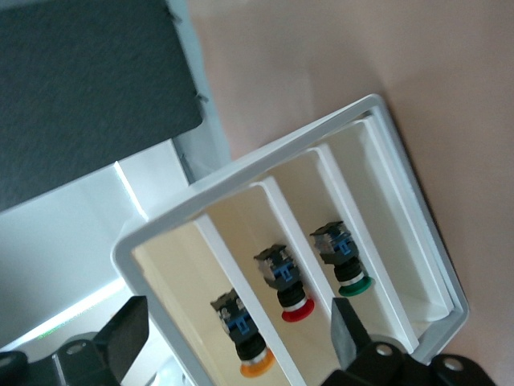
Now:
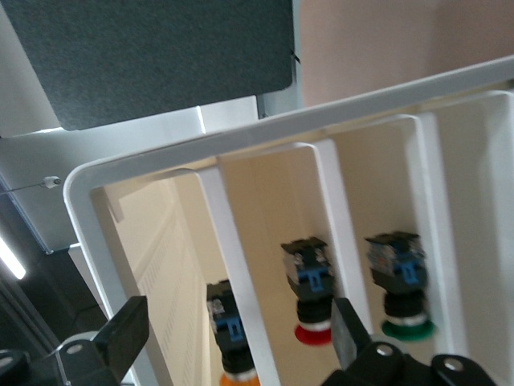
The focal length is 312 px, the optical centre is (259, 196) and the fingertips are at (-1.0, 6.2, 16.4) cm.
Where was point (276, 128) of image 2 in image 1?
[237, 179]
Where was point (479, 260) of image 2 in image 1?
[385, 225]
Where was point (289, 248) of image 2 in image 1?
[261, 257]
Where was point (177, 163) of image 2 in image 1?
[182, 218]
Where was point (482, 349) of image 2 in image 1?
[401, 282]
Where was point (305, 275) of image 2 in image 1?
[278, 272]
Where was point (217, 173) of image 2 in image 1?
[207, 217]
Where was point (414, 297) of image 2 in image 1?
[352, 262]
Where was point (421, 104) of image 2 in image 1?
[318, 140]
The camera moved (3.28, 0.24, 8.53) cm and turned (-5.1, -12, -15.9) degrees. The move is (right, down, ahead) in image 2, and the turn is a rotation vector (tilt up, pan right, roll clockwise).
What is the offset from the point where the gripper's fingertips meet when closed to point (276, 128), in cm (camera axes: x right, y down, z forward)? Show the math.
Same point in image 1: (237, 179)
Lens distortion: small
Corrected for the turn = (237, 179) rotated by (5.1, 12, 15.9) degrees = (312, 155)
Shift in x = 312 - 276 = 36 px
Pixels from centre = 312 - 259 = 53 px
Depth = (focal length * move right - pixels from centre * move ahead) / shift = (312 * 3.28 - 53 * 8.53) / 36 = (1023.36 - 452.09) / 36 = 571.27 / 36 = 15.9 cm
Right of the camera = (x - centre x) * depth / focal length = (276 - 259) * 15.9 / 312 = 0.9 cm
Down from the camera = (y - centre y) * depth / focal length = (128 - 196) * 15.9 / 312 = -3.5 cm
From the fingertips = (right, down, depth) - fingertips = (0.9, -3.5, 15.9) - (-1.0, 6.2, 16.4) = (1.9, -9.7, -0.5) cm
Would closing now pinch that exact spot? no
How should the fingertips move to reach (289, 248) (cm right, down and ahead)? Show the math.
Same point in image 1: (261, 257)
Lens distortion: small
Corrected for the turn = (261, 257) rotated by (5.1, 12, 15.9) degrees = (313, 237)
Shift in x = 313 - 289 = 24 px
Pixels from centre = 313 - 259 = 54 px
Depth = (focal length * move right - pixels from centre * move ahead) / shift = (312 * 3.28 - 54 * 8.53) / 24 = (1023.36 - 460.62) / 24 = 562.74 / 24 = 23.4 cm
Right of the camera = (x - centre x) * depth / focal length = (289 - 259) * 23.4 / 312 = 2.2 cm
Down from the camera = (y - centre y) * depth / focal length = (248 - 196) * 23.4 / 312 = 3.9 cm
From the fingertips = (right, down, depth) - fingertips = (2.2, 3.9, 23.4) - (-1.0, 6.2, 16.4) = (3.2, -2.3, 7.0) cm
Would closing now pinch that exact spot? no
